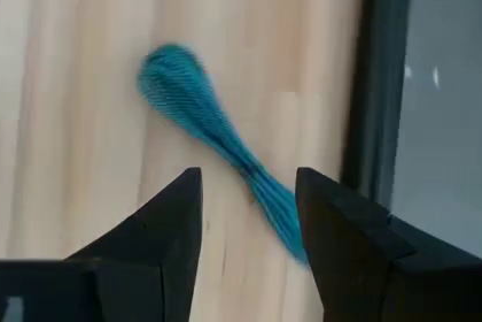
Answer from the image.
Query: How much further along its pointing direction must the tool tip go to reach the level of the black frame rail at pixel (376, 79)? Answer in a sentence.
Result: Only counting the approach direction, the black frame rail at pixel (376, 79) is forward of the fingertip plane by 5.7 inches.
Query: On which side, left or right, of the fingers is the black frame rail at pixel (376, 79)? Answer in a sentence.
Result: To line up with the black frame rail at pixel (376, 79), the gripper must shift right.
